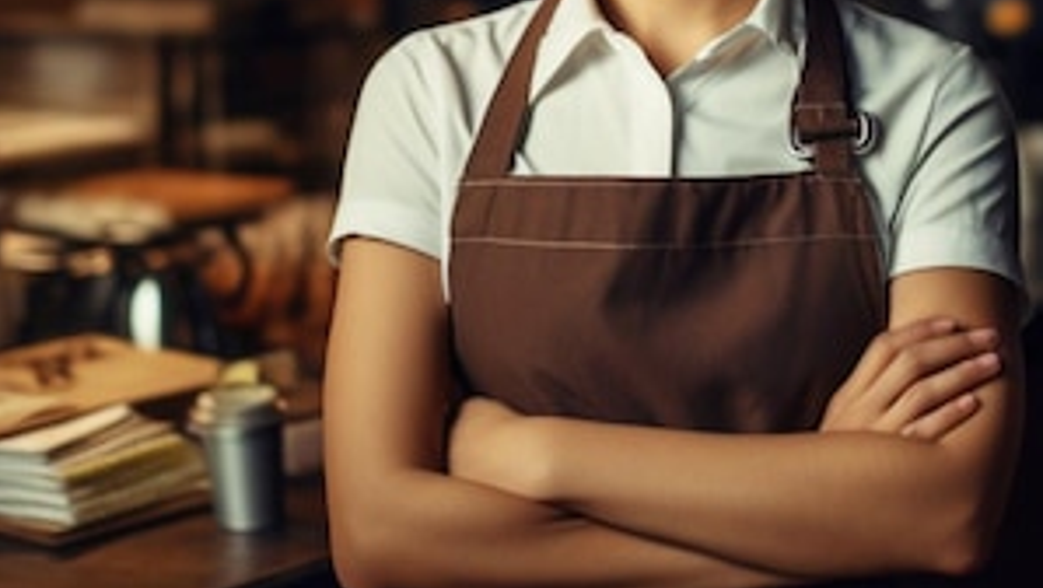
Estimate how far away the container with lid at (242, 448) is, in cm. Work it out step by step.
Edge pixels: (236, 382), (235, 533)
Real span ≈ 13.8 cm
Apparent span = √((236 - 235)² + (533 - 382)²) = 151 px
Focal length ≈ 2410 px
Depth = focal length × real span / apparent span = 2410 × 13.8 / 151 = 220.3 cm
